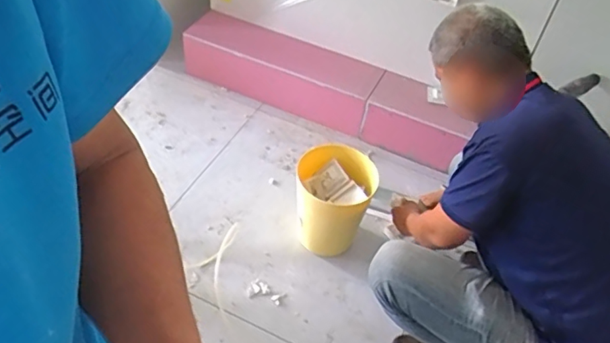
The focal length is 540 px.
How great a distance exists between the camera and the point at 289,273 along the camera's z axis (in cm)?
150.9

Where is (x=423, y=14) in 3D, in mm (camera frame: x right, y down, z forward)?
(348, -459, 1565)

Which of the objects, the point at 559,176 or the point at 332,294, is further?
the point at 332,294

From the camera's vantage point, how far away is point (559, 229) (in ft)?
3.375

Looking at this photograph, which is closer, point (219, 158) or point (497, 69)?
point (497, 69)

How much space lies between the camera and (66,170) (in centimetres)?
25.5

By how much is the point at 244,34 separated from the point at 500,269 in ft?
3.884

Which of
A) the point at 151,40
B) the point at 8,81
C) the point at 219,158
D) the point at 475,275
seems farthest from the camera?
the point at 219,158

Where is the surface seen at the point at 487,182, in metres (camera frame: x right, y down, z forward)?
(0.345, 0.022, 1.015)

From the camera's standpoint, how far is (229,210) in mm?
1628

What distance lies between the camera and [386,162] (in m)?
1.810

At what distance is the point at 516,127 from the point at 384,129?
0.751 m

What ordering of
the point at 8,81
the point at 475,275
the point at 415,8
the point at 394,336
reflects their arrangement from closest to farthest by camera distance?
the point at 8,81
the point at 475,275
the point at 394,336
the point at 415,8

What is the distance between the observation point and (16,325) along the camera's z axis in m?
0.231

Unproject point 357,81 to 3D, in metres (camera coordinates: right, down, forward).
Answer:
(0.179, -0.303, 1.809)

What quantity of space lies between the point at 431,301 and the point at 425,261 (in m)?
0.081

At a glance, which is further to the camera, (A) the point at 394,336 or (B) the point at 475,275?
(A) the point at 394,336

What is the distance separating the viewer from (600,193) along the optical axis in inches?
39.64

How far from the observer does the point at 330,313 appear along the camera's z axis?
1441mm

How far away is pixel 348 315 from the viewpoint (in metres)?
1.438

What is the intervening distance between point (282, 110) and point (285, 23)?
0.291 m

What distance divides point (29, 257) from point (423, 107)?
158.4cm

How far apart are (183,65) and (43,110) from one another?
5.485 ft
